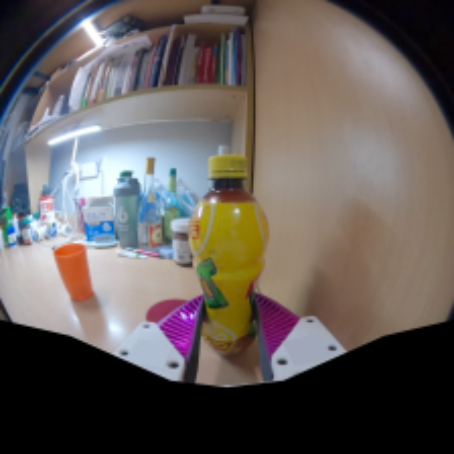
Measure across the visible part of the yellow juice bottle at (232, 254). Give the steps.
Physical size ≈ 4.4 cm
Opposite edges: (193, 254), (264, 254)
Size in the image = 264 − 193 = 71 px
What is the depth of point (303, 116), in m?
0.171
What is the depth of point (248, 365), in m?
0.159
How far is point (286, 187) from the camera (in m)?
0.235
